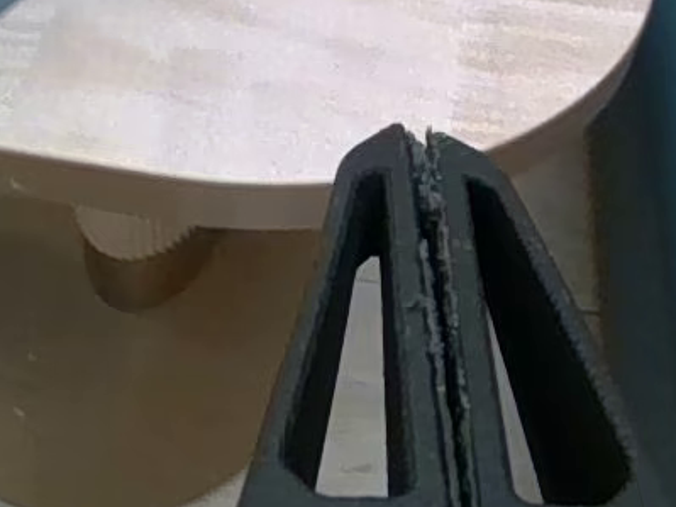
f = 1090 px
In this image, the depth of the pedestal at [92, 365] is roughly 109.9 centimetres.
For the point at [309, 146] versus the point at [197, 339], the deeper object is the point at [197, 339].
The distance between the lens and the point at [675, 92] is 83.4 centimetres.
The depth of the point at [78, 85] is 32.1 centimetres.
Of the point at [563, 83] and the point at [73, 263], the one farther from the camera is the point at [73, 263].
